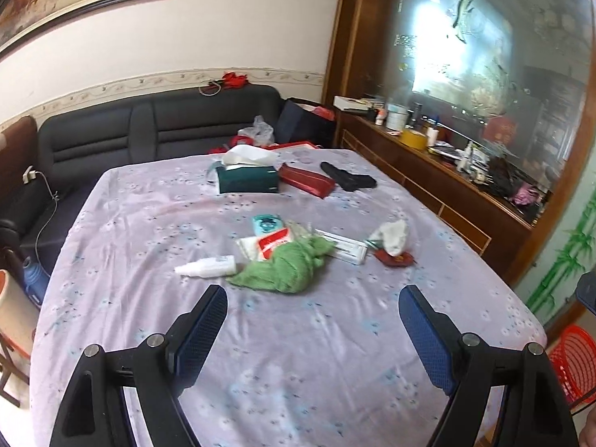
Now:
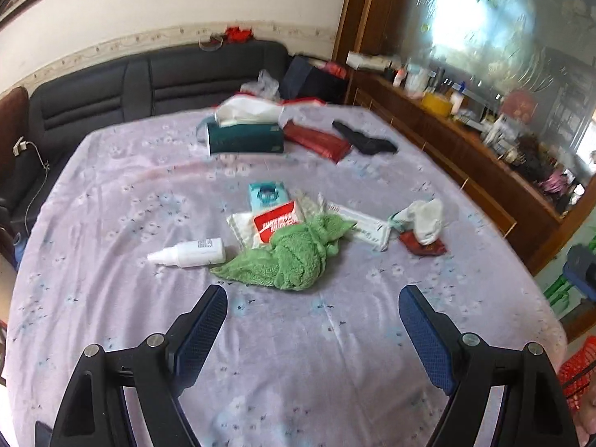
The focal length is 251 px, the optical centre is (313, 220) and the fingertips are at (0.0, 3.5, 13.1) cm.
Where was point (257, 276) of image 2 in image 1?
[261, 280]
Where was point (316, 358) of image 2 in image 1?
[307, 341]
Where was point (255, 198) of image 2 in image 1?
[258, 227]
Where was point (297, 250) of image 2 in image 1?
[291, 260]
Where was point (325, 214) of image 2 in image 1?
[313, 236]
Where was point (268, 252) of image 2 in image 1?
[269, 263]
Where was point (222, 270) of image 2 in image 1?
[234, 278]
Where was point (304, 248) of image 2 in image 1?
[297, 259]
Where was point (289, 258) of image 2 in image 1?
[285, 265]
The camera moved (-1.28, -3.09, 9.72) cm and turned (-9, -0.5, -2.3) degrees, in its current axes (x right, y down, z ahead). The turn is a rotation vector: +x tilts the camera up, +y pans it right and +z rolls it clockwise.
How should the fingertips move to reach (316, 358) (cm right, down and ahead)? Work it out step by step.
Same point in image 1: (307, 341)
Lens distortion: significant, but it mostly cancels in the depth
With the camera's turn undone = (307, 341) rotated by (9, 0.5, 2.3) degrees = (306, 295)
Disparity in y = 295 - 358 = -63 px
Pixels from centre = 295 - 220 = 75 px
Depth = (focal length * move down - pixels from centre * move ahead) / disparity = (251 * (-3.09) - 75 * 9.72) / (-63) = (-775.59 - 729) / (-63) = -1504.59 / (-63) = 23.9 cm
Right of the camera ~ 0.2 cm
Down from the camera ~ 14.8 cm
From the fingertips = (right, down, depth) - fingertips = (0.2, 14.8, 23.9) - (0.0, 3.5, 13.1) = (0.2, 11.3, 10.8) cm
Between the fingers? no
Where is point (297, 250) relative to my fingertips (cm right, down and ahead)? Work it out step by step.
Same point in image 1: (291, 260)
Lens distortion: small
With the camera's turn undone = (291, 260) rotated by (9, 0.5, 2.3) degrees = (293, 219)
Disparity in y = 219 - 250 = -31 px
Pixels from centre = 219 - 220 = -1 px
Depth = (focal length * move down - pixels from centre * move ahead) / disparity = (251 * (-3.09) - (-1) * 9.72) / (-31) = (-775.59 - (-9.72)) / (-31) = -765.87 / (-31) = 24.7 cm
Right of the camera = (x - centre x) * depth / focal length = (297 - 313) * 24.7 / 251 = -1.6 cm
Down from the camera = (y - centre y) * depth / focal length = (250 - 220) * 24.7 / 251 = 3.0 cm
From the fingertips = (right, down, depth) - fingertips = (-1.6, 3.0, 24.7) - (0.0, 3.5, 13.1) = (-1.6, -0.5, 11.6) cm
Between the fingers? no
